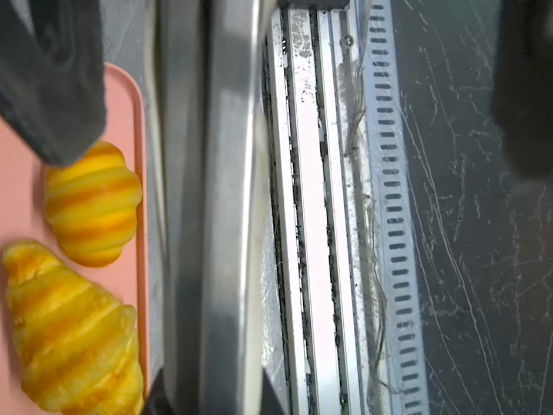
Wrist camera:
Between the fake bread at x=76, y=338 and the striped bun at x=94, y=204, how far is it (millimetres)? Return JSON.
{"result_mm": 81}
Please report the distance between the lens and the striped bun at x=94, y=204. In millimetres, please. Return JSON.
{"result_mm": 250}
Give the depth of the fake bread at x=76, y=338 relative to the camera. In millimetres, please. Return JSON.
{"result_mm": 248}
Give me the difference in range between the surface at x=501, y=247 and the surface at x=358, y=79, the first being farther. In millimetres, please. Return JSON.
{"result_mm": 63}
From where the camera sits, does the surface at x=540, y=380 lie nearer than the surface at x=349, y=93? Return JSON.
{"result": false}
